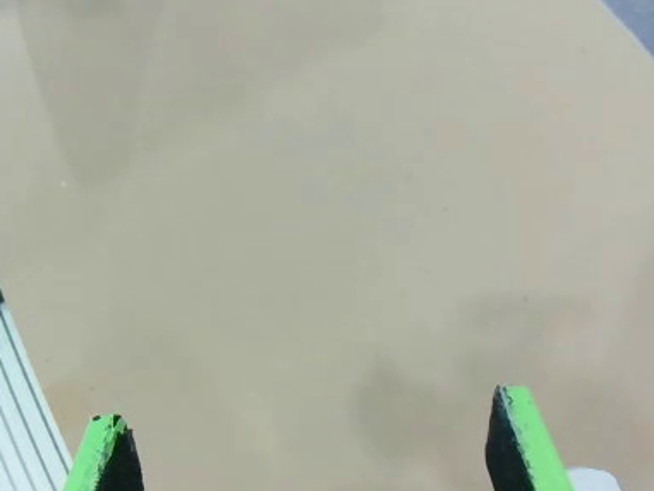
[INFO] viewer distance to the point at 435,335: 0.341 m
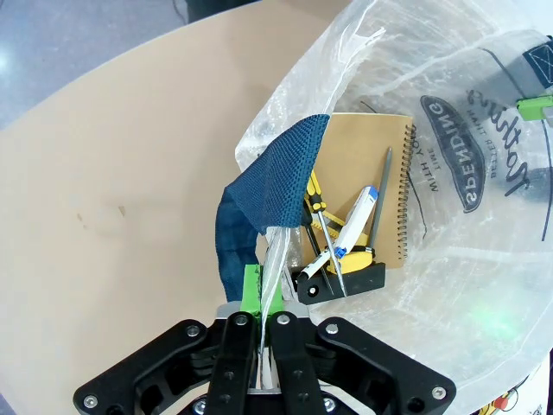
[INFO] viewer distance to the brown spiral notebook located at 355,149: 0.240 m
